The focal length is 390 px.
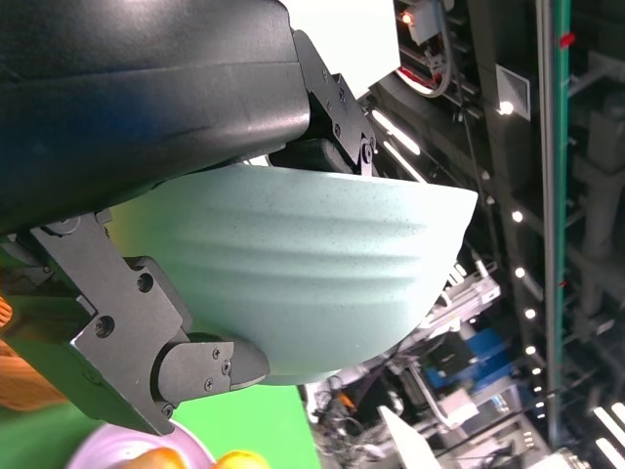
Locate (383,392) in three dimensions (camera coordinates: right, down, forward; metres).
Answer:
(0.492, 1.199, 2.911)

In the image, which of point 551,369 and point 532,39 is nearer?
point 532,39

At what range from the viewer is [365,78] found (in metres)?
2.320

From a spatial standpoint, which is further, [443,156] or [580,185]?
[443,156]

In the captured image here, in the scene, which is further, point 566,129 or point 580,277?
point 580,277

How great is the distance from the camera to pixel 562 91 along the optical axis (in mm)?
3183

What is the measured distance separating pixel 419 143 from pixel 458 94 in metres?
1.399

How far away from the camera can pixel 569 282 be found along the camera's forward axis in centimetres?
510.5

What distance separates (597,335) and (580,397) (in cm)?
122.2

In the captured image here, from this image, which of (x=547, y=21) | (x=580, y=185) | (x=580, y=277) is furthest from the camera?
(x=580, y=277)

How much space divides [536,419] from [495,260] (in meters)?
2.514

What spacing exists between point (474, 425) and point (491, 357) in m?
1.273

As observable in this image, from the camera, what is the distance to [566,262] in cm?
490.9

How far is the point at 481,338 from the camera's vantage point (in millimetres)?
6353

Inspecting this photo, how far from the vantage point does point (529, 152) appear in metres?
4.626

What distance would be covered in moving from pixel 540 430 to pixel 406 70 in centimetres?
568.6

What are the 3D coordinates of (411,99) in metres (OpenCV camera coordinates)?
(1.438, -2.107, 5.913)

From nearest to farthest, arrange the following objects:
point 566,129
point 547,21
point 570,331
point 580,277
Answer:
1. point 547,21
2. point 566,129
3. point 580,277
4. point 570,331

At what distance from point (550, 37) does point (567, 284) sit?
3.549 metres

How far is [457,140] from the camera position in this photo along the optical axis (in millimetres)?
5426

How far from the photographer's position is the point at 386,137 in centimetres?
652.7

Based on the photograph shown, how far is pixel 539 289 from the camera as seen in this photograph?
5792 millimetres

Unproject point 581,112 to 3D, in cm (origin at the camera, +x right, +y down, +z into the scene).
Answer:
(238.3, -110.9, 342.7)
